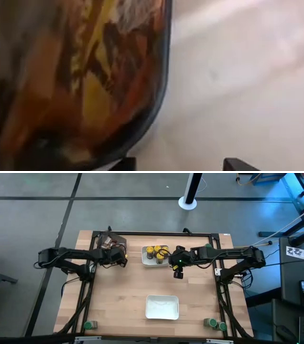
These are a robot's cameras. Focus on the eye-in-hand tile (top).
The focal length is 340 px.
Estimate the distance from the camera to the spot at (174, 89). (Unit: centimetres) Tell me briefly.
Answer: 16.5 cm from the camera.
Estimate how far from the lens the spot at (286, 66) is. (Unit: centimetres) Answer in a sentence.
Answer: Its depth is about 16.4 cm.
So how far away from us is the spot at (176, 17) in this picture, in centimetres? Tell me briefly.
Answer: 17.5 cm.
